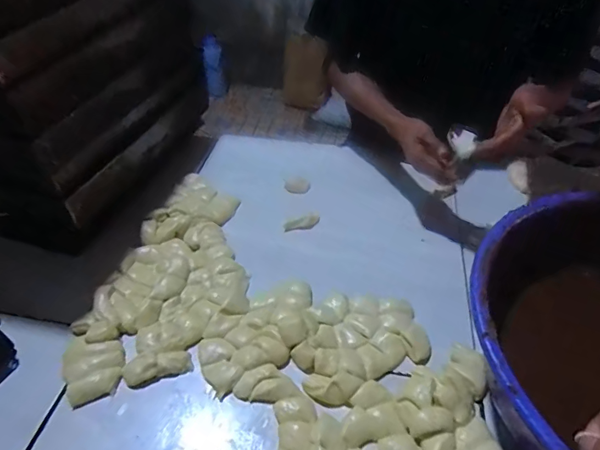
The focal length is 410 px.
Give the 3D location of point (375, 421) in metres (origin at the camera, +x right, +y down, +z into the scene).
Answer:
(0.086, 0.226, 0.477)

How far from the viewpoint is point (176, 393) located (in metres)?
0.510

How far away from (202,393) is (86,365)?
15.2 centimetres

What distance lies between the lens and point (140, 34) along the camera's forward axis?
0.680 metres

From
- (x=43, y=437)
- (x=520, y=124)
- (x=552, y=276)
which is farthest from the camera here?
(x=552, y=276)

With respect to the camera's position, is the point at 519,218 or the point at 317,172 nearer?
the point at 519,218

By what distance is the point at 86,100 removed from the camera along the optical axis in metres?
0.577

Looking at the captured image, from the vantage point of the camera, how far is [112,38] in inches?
24.94

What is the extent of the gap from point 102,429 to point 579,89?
2224mm

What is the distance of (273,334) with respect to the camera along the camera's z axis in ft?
1.806

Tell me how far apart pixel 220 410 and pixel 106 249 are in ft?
1.302

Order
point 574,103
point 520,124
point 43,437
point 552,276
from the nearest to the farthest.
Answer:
point 43,437, point 520,124, point 552,276, point 574,103

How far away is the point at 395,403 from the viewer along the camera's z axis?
0.493m

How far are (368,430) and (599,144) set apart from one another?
7.458 feet

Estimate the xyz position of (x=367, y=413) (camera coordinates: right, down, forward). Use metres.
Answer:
(0.078, 0.219, 0.482)

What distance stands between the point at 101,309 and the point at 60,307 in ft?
0.694

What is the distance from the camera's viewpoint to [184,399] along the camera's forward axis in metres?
0.507

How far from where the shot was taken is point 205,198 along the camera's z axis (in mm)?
761

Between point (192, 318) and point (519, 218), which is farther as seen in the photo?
point (192, 318)

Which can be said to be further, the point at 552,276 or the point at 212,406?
the point at 552,276

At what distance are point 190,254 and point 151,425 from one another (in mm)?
255

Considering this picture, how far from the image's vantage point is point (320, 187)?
781 mm

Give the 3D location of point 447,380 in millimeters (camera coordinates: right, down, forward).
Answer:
(175, 185, 493)
